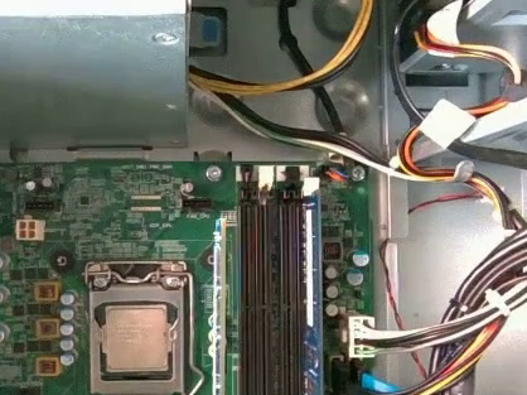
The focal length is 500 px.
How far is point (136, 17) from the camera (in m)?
0.113
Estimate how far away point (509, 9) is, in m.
0.191
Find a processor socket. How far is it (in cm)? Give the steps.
Pixel: (139, 300)
Endpoints: (91, 335), (192, 332)
Apparent size = sqrt((192 - 91)^2 + (335 - 332)^2) = 101 px
Actual size: about 4.9 cm
Distance = focal length * actual size / apparent size = 500 * 4.9 / 101 = 24.3 cm
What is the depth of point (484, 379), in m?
0.273
